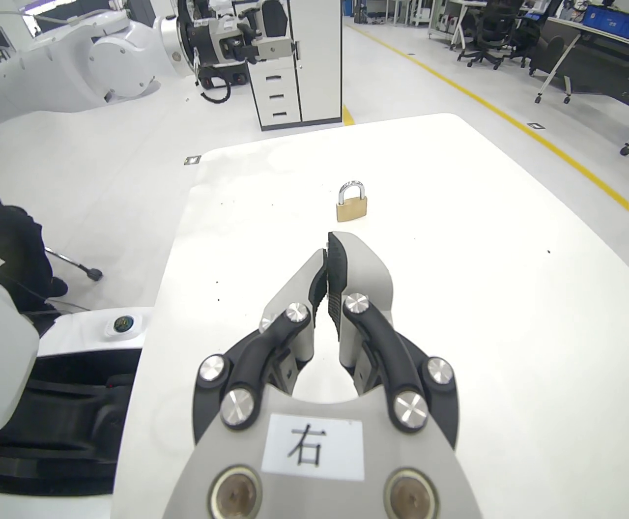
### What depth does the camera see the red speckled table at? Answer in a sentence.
I can't see the red speckled table here.

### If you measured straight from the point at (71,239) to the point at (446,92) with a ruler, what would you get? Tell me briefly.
roughly 3563 millimeters

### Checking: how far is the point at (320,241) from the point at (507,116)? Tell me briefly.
2708 millimeters

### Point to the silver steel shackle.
(341,196)

